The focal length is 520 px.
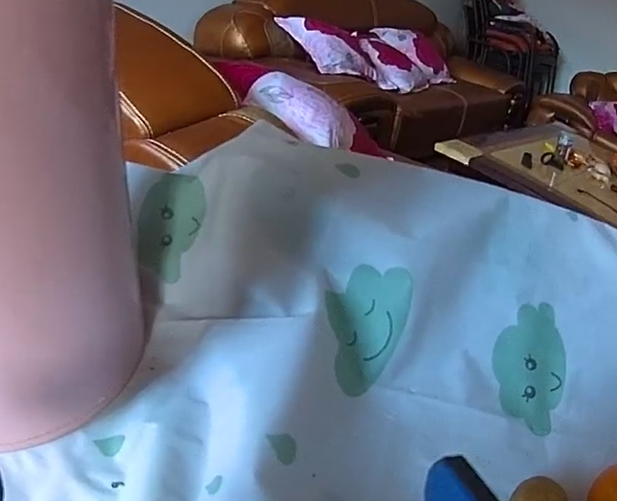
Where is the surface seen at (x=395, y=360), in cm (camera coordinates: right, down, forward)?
(4.1, 4.9, 23.0)

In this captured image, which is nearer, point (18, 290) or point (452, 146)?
point (18, 290)

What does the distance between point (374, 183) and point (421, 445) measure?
13.4 centimetres

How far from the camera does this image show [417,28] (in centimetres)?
318.5

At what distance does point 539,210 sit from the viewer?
274mm

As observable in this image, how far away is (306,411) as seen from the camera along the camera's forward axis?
0.19 m

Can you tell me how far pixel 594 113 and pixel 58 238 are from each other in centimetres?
369.6

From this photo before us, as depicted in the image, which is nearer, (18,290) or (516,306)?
(18,290)

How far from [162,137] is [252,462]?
0.87 meters

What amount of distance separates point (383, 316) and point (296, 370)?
0.195 feet

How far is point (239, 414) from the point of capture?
0.18m

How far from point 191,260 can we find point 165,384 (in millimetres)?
66

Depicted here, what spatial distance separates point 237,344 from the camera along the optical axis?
0.676 ft

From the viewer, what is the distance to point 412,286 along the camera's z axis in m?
0.24

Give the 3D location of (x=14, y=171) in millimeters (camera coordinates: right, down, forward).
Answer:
(-87, -26, 135)

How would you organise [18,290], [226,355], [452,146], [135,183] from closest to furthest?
[18,290], [226,355], [135,183], [452,146]

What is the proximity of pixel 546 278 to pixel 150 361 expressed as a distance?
0.686ft

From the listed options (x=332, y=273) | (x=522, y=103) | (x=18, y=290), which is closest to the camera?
(x=18, y=290)

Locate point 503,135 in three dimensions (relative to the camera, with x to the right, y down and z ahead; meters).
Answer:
(0.783, -0.463, 1.899)

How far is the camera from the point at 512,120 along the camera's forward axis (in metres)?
3.27

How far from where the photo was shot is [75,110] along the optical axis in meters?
0.15

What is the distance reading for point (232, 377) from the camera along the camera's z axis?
191mm

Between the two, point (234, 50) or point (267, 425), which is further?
point (234, 50)
